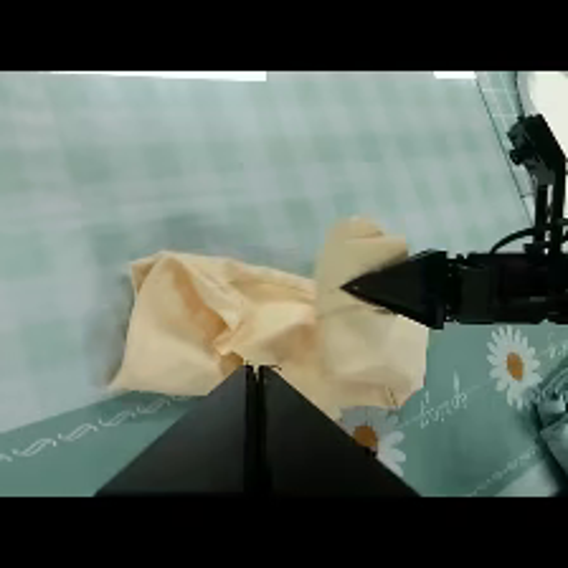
How much distance lies between pixel (264,188) and pixel (87,374), point to point? (in centimetres)
=> 28.8
How much distance lies between pixel (36,221) and pixel (538,343), point to point? (in centimetres)
=> 71.6
How much distance lies between pixel (100,95) and pixel (485,315), point to point? (in centimetres)
=> 40.6
Looking at this photo, what's the depth of pixel (148,366)? (in centimetres)
=> 50.6
As seen in the photo, which lies farther from the camera: pixel (485,315) or pixel (538,343)?
=> pixel (538,343)
What's the distance to pixel (36,221) from the camera position? (in centimetres)
=> 51.5
how far away is pixel (100,95) from the camera in this shot
(in centimetres)
=> 58.5
Camera-to-pixel (87,374) range? (in centimetres)
=> 50.2
